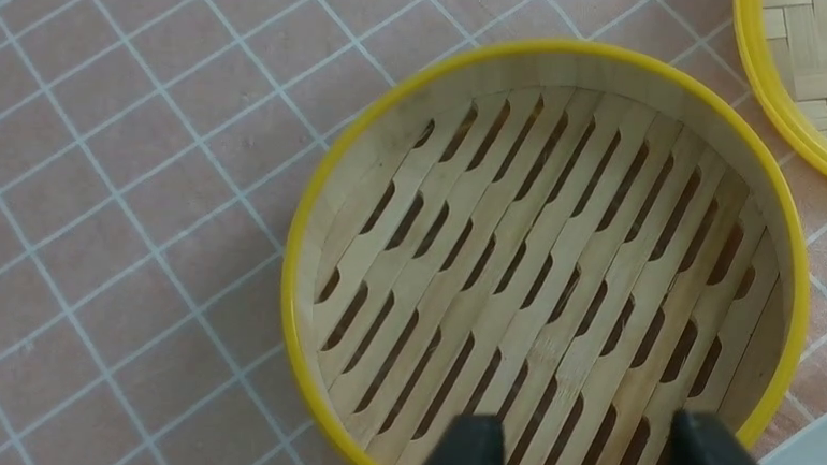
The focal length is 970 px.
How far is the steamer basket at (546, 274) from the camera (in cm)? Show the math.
Physical size ≈ 22.2 cm
Opposite edges: (310, 184), (785, 391)
Size in pixels = sqrt((785 - 310)^2 + (391 - 184)^2) = 518 px
Distance = focal length * physical size / size in pixels = 970 * 22.2 / 518 = 41.6 cm
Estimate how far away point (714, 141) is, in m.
0.441
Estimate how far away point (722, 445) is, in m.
0.103
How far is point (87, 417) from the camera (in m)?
0.441
